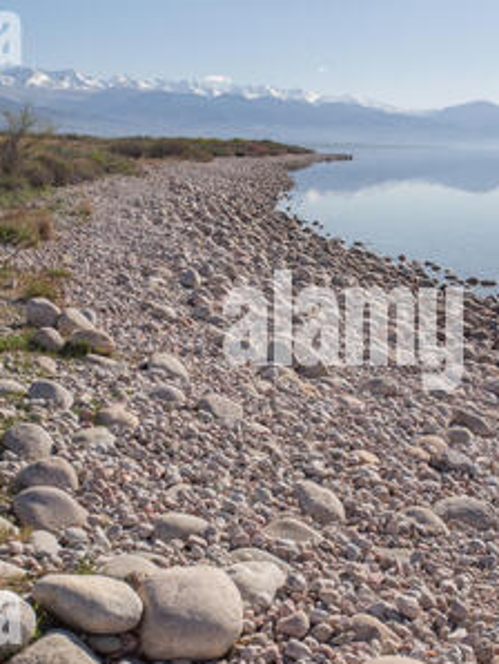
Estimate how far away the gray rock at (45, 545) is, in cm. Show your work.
Endpoints: (30, 544), (59, 544)
Physical size ≈ 19.1 cm
Apparent size = 59 − 30 = 29 px
Focal length ≈ 700 px
Depth = focal length × physical size / apparent size = 700 × 19.1 / 29 = 461.0 cm
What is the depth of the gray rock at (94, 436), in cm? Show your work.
Endpoints: (72, 436), (115, 437)
Physical size ≈ 37.6 cm
Apparent size = √((115 − 72)² + (437 − 436)²) = 43 px
Depth = focal length × physical size / apparent size = 700 × 37.6 / 43 = 612.1 cm
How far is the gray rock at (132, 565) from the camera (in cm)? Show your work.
Endpoints: (99, 566), (158, 566)
Physical size ≈ 36.9 cm
Apparent size = 158 − 99 = 59 px
Depth = focal length × physical size / apparent size = 700 × 36.9 / 59 = 437.8 cm
